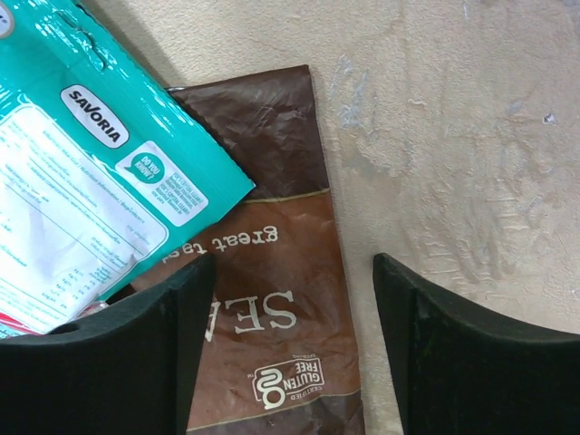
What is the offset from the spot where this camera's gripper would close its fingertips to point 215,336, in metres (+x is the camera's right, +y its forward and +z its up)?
(-0.034, 0.005, -0.034)

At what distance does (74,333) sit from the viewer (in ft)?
0.226

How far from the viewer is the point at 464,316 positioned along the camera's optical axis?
0.081 meters

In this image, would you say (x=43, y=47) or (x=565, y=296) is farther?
(x=565, y=296)

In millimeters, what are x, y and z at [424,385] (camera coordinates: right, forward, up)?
(32, 89, -41)

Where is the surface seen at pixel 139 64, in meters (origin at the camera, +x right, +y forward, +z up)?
(-0.050, 0.112, 0.050)

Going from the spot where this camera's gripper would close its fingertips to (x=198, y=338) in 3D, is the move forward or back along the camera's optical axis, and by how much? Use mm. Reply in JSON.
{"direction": "back", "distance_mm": 28}

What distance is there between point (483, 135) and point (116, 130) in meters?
0.127

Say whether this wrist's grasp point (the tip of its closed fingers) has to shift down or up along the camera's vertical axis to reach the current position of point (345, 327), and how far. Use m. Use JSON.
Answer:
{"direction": "down", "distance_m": 0.031}

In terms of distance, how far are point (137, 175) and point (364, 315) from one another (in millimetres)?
113

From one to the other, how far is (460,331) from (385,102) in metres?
0.084

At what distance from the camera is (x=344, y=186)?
138 mm

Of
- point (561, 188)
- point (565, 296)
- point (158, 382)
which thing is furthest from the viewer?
point (565, 296)

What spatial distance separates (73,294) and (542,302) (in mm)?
194

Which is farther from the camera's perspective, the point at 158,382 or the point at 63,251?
the point at 63,251

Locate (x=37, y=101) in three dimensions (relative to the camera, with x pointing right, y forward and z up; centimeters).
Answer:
(-7.7, 10.4, 3.6)

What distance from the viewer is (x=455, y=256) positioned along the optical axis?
0.495ft

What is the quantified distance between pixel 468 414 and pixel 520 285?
10.9cm

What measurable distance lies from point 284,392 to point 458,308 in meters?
0.105

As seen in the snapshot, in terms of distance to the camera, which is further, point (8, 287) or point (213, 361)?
point (213, 361)

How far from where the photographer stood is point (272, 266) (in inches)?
5.72

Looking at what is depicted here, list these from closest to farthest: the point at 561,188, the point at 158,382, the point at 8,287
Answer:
the point at 158,382, the point at 8,287, the point at 561,188

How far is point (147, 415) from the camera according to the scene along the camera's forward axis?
8.1 cm

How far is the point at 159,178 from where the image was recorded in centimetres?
11.9

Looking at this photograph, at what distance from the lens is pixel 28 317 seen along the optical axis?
0.121m

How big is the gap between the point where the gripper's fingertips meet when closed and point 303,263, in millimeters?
6

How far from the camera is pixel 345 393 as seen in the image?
0.167 meters
